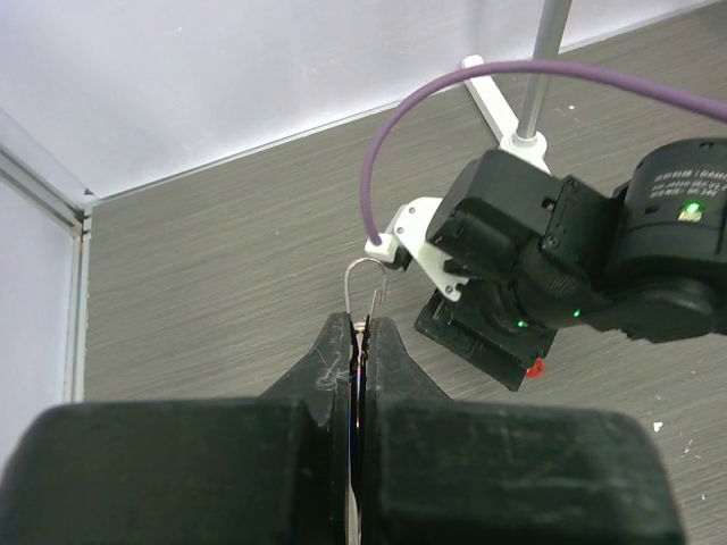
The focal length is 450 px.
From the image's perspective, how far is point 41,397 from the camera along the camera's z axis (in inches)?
21.05

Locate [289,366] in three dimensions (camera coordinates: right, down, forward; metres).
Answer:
(-0.085, 0.104, 0.503)

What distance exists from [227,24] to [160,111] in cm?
15.3

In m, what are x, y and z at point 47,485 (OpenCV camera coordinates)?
(-0.022, 0.015, 0.031)

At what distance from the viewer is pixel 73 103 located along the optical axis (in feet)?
1.814

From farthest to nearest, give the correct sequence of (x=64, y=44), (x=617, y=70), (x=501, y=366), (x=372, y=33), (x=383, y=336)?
(x=617, y=70), (x=372, y=33), (x=64, y=44), (x=501, y=366), (x=383, y=336)

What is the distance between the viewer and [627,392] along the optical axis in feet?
1.419

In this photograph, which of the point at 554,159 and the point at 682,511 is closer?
the point at 682,511

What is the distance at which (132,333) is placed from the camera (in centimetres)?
55.8

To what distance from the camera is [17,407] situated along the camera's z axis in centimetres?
50.0

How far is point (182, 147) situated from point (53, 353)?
33.2cm

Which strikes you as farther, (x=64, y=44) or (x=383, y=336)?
(x=64, y=44)

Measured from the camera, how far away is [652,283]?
0.613 feet

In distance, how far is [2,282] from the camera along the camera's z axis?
0.536 metres

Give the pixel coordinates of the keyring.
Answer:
[364, 261]

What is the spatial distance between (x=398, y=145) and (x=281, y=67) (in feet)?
0.619

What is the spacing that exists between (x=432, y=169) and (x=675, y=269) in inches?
17.42

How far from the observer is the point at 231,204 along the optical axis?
2.062 ft
